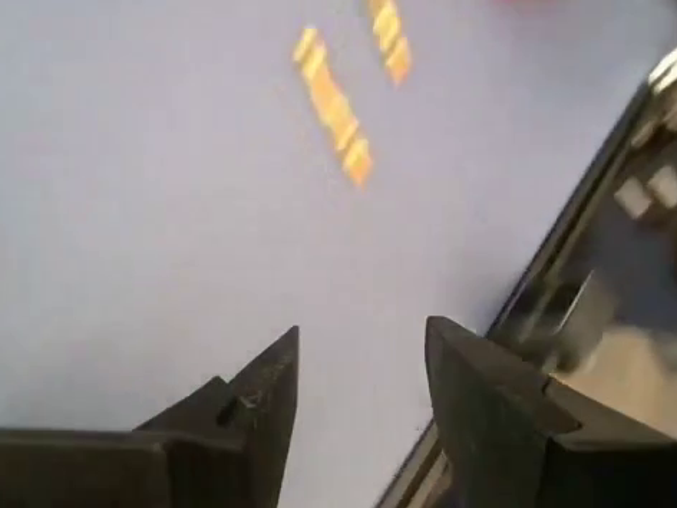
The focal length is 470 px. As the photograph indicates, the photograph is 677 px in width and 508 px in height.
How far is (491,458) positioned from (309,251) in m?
0.184

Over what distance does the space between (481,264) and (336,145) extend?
0.389 ft

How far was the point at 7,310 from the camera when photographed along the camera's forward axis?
186 mm

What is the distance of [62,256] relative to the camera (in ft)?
0.652

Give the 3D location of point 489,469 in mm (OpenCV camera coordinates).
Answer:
(24, 34, 75)

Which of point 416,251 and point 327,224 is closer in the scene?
point 327,224

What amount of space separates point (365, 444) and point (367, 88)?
0.682 ft

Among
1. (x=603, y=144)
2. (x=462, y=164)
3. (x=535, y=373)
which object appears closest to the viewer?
(x=535, y=373)

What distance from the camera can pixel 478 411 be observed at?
7.8 cm

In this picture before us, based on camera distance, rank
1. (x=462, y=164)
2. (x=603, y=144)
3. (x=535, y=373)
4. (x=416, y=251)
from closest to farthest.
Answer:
1. (x=535, y=373)
2. (x=416, y=251)
3. (x=462, y=164)
4. (x=603, y=144)

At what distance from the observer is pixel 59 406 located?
187 millimetres

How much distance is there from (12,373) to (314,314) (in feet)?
0.454

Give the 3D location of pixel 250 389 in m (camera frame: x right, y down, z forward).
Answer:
(-0.013, 0.020, 0.068)

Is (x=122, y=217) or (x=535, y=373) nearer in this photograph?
(x=535, y=373)

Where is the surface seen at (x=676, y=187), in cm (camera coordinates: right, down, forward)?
(42.1, -8.3, 60.5)

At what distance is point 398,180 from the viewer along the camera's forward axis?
0.939ft

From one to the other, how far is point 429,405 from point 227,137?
0.606 ft

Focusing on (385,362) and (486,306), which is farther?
(486,306)

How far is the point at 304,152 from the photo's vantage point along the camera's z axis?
0.262m

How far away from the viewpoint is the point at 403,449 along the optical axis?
251mm

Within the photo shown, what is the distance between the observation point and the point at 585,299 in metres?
0.265

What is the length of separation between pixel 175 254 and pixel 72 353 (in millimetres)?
63

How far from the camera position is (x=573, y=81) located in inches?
15.04
